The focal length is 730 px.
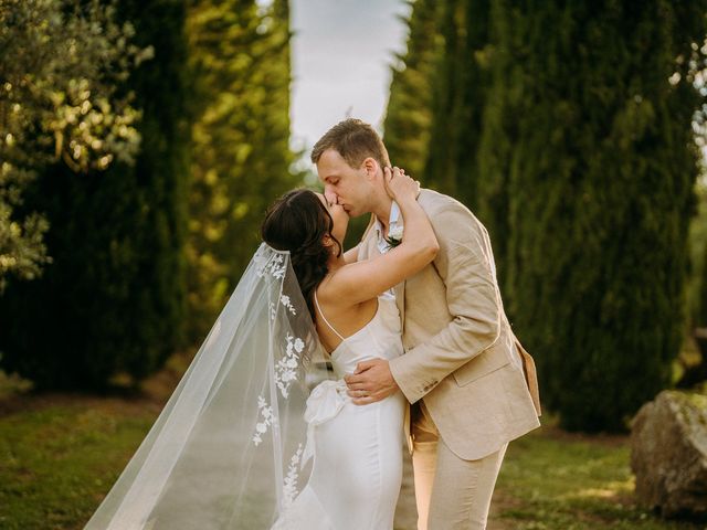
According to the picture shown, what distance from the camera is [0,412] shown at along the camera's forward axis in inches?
299

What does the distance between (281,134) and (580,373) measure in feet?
33.8

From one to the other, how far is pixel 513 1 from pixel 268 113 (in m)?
7.73

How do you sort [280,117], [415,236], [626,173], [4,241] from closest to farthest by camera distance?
[415,236]
[4,241]
[626,173]
[280,117]

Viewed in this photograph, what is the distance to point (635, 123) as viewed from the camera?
740 centimetres

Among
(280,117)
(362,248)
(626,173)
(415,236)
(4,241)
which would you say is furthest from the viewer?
(280,117)

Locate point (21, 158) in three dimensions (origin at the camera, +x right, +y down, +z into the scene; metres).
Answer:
(-2.47, -0.79, 5.44)

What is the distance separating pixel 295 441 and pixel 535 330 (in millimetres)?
5470

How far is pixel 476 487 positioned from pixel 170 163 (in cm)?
668

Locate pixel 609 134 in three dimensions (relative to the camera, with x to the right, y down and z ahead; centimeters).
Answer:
(269, -138, 767)

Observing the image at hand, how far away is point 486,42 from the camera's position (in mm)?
11258

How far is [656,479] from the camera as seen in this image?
5211mm

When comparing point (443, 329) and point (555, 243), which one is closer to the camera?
point (443, 329)

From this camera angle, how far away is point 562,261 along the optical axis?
7.82 metres

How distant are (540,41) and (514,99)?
70 cm

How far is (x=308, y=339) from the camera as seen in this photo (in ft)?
10.5

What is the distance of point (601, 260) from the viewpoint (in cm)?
761

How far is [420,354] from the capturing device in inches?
121

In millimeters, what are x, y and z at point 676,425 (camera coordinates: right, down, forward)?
(2265, 1127, 5113)

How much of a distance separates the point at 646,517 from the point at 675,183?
378 centimetres

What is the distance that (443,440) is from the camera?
311 cm

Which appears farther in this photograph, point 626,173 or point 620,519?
point 626,173

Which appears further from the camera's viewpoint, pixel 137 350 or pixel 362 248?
pixel 137 350
